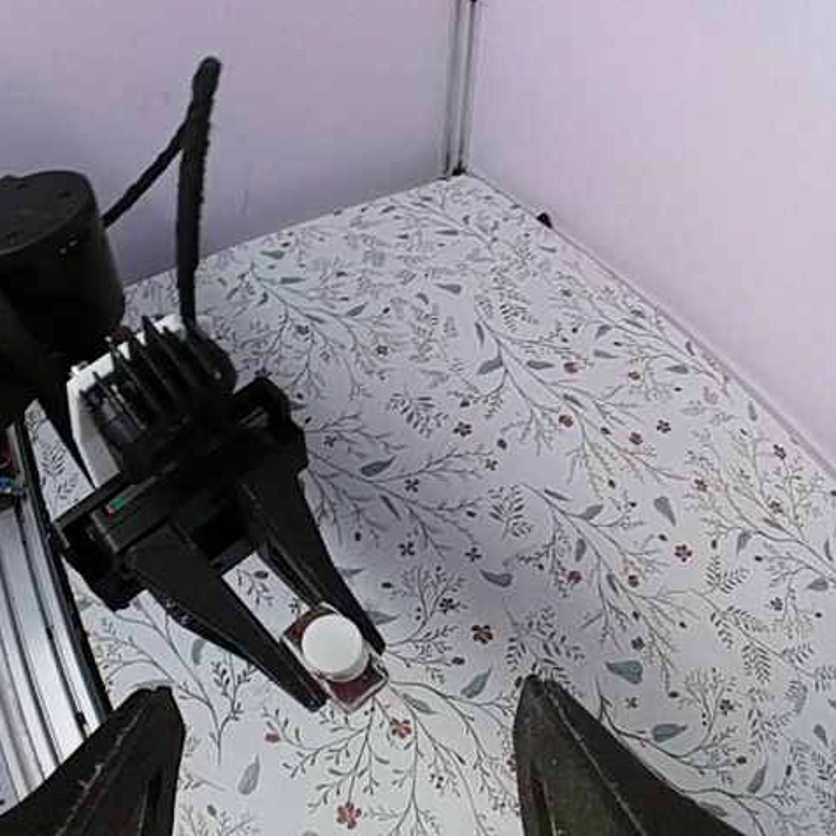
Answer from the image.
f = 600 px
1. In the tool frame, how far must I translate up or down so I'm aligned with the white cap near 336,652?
1.9 inches down
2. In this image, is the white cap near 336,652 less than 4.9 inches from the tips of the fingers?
Yes
